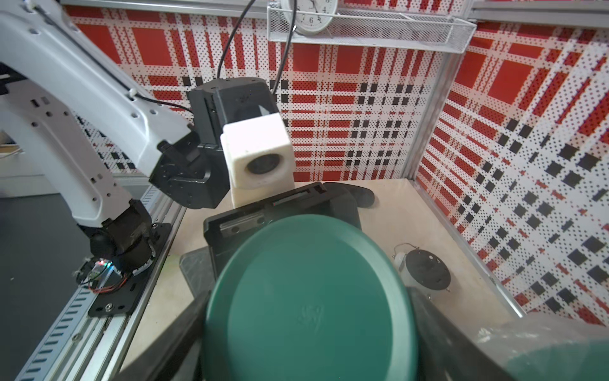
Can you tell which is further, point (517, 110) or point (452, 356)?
point (517, 110)

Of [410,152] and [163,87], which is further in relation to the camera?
[410,152]

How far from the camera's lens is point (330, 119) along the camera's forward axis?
665mm

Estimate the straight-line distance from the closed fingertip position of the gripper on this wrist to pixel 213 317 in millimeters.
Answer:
41

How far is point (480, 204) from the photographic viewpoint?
1.817ft

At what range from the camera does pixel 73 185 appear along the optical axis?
0.988 ft

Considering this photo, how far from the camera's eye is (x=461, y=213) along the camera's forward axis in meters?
0.613

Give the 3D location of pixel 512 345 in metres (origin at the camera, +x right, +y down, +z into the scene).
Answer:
(0.143, 0.103, 0.148)

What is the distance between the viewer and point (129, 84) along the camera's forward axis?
0.743ft

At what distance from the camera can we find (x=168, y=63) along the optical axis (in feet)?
1.718

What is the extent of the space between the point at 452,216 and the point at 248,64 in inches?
27.77

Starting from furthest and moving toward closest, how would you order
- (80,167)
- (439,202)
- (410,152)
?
1. (410,152)
2. (439,202)
3. (80,167)

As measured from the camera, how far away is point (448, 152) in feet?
2.099

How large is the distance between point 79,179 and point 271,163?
13.92 inches

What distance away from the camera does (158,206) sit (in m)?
0.576

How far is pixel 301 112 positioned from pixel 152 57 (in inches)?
15.27

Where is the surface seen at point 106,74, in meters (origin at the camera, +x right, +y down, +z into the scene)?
(-0.202, -0.106, 0.214)

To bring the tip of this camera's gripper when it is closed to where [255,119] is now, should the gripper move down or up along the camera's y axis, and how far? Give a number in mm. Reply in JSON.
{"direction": "up", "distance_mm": 83}

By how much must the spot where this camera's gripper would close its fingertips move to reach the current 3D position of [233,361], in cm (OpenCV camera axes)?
(-2.3, -0.1, -3.0)

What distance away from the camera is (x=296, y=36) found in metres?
0.467

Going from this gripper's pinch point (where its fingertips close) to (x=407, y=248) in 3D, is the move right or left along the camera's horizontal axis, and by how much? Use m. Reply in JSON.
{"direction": "right", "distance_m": 0.252}

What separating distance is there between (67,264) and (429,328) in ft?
2.145

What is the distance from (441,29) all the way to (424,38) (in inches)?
1.44

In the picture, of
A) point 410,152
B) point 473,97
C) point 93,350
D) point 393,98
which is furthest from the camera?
point 410,152

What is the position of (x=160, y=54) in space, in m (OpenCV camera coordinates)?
(-0.352, -0.298, 0.511)

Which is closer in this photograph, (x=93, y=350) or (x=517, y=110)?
(x=93, y=350)

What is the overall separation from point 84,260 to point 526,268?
941 mm
